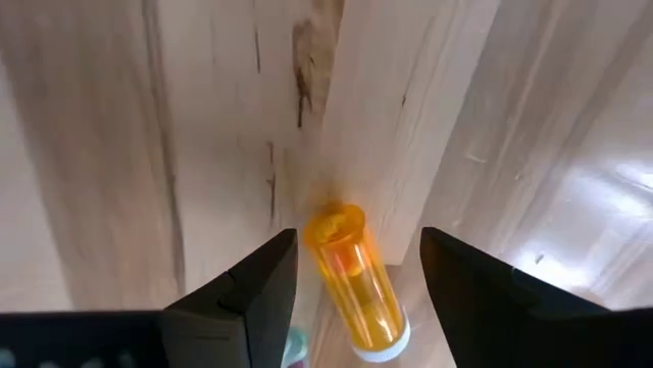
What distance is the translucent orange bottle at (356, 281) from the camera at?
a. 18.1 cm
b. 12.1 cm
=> b
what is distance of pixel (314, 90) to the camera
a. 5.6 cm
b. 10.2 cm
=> b
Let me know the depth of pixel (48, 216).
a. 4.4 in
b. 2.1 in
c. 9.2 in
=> a
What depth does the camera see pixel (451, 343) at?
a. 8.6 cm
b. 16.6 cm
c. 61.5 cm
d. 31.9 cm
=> a
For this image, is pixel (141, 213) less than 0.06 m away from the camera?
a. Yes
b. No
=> b
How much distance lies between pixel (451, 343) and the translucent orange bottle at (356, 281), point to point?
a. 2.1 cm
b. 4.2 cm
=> b
